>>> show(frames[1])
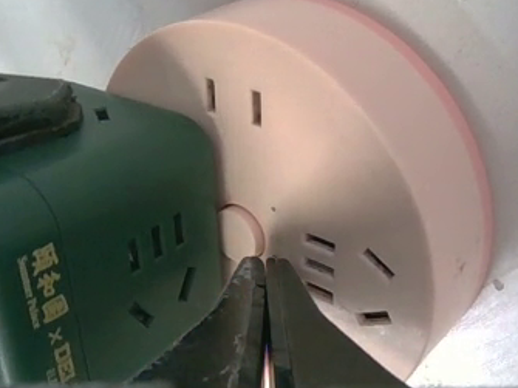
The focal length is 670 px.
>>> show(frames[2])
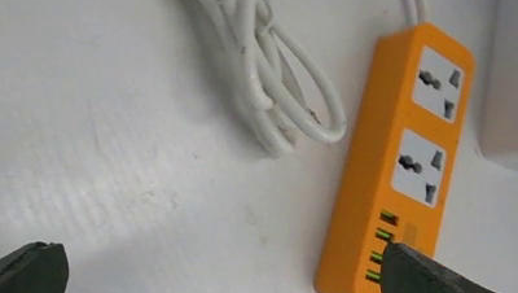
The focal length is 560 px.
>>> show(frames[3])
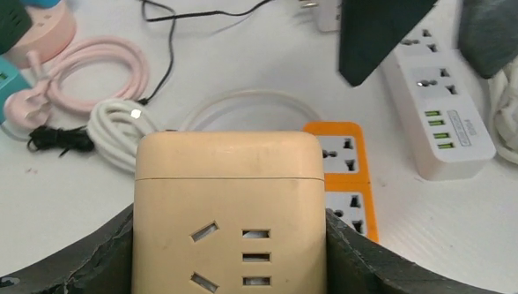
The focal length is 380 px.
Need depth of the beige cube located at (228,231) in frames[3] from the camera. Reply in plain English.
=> The distance between the camera and the beige cube located at (228,231) in frames[3] comes out to 117 millimetres.
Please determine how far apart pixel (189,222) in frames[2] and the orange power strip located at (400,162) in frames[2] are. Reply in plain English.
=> Going straight from pixel (189,222) in frames[2] to the orange power strip located at (400,162) in frames[2] covers 118 millimetres.
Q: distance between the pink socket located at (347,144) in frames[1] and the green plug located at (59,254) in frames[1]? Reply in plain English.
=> The actual distance between the pink socket located at (347,144) in frames[1] and the green plug located at (59,254) in frames[1] is close to 57 millimetres.
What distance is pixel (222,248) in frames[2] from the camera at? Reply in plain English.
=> Looking through the camera, pixel (222,248) in frames[2] is about 288 millimetres away.
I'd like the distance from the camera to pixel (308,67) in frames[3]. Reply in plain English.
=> The distance between the lens and pixel (308,67) in frames[3] is 387 millimetres.
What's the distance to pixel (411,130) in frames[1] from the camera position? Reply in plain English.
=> Along the camera's viewing axis, pixel (411,130) in frames[1] is 123 millimetres out.
